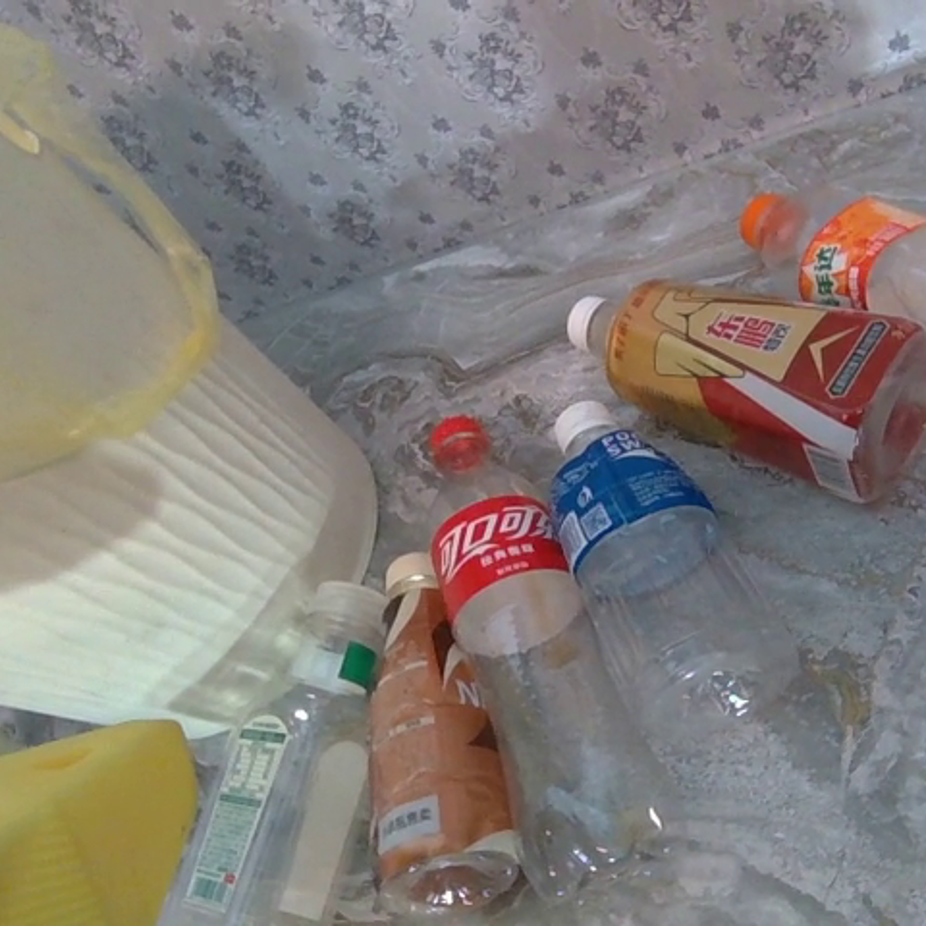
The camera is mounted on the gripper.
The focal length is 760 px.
**Question:** Along the approach direction, how far must the gripper still advance to reach the green-and-white label?
a) 28 cm
b) 17 cm
**Answer:** b

**Question:** How far do I shift left or right to line up with the green-and-white label?
a) right 13 cm
b) left 13 cm
**Answer:** b

**Question:** For the hand to aim right at the green-and-white label, up or down according to its camera?
a) down
b) up
**Answer:** a

